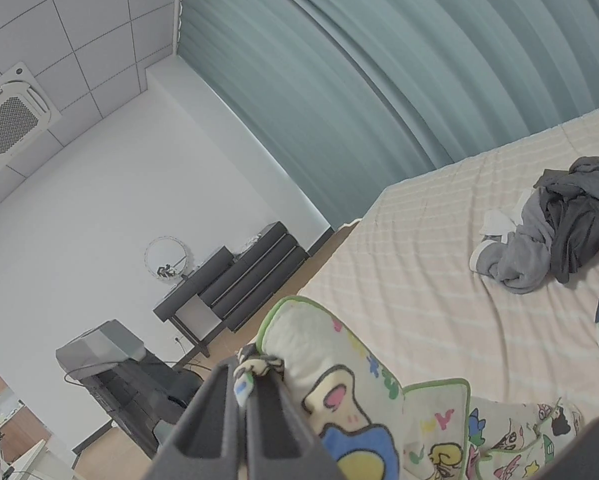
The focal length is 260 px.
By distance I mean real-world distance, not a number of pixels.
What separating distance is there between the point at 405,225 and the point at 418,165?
0.81 metres

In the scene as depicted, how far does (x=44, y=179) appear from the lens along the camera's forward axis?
6.397ft

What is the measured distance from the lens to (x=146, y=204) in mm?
2509

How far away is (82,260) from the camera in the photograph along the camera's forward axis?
2144 millimetres

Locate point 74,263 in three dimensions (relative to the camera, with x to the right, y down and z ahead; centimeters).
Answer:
(-240.2, 30.3, 209.8)

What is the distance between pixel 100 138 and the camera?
7.474 feet

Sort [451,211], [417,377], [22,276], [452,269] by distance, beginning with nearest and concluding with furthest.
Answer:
[417,377] → [452,269] → [451,211] → [22,276]

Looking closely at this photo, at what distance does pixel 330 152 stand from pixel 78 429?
4.15m

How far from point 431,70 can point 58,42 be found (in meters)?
2.64

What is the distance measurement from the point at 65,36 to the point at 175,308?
2646 mm

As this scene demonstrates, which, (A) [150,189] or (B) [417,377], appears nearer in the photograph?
(B) [417,377]

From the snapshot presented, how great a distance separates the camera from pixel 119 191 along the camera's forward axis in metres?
2.37

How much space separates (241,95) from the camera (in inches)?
94.20

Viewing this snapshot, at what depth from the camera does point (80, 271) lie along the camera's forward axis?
2.13 metres

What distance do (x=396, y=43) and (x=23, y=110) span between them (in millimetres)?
2897

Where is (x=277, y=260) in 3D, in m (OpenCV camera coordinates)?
(-0.236, 0.227, 2.820)

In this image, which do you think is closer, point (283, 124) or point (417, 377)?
point (417, 377)

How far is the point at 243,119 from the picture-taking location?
266.7cm

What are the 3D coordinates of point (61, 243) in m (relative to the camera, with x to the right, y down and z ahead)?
(-2.556, 0.077, 2.038)

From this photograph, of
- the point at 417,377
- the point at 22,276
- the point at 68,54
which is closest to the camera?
the point at 417,377

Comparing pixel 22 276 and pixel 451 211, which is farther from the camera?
pixel 22 276

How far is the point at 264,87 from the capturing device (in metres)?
2.12

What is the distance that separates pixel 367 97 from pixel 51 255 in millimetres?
3388
